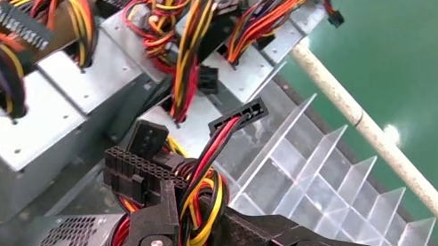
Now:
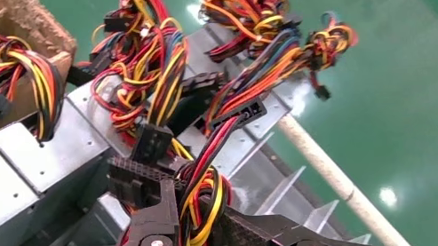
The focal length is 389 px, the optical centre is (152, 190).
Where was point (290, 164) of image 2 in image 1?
[302, 93]
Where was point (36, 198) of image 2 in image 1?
[83, 119]
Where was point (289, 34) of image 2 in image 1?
out of view
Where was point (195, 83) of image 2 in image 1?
[218, 10]
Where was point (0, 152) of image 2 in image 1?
[47, 78]
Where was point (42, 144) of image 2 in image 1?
[83, 70]
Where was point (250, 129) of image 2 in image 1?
[268, 54]
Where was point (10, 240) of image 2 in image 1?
[57, 160]
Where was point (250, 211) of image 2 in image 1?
[264, 138]
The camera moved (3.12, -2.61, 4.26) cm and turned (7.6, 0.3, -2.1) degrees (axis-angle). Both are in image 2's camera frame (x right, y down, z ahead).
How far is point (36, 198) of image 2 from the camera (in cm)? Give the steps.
Match in image 1: (83, 119)
Lens distortion: small
With the camera's turn undone = (83, 119) rotated by (-7.6, -0.3, 2.1) degrees = (84, 169)
Shift in x = 84 - 36 = 48 px
Pixels from centre = 84 - 152 = -68 px
Depth = (focal length * move right - pixels from centre * move ahead) / shift = (389 * 3.12 - (-68) * 4.26) / 48 = (1213.68 - (-289.68)) / 48 = 1503.36 / 48 = 31.3 cm
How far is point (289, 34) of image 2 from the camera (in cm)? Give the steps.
Match in image 1: out of view, so can't triangulate
Depth by eye ≈ 38.4 cm
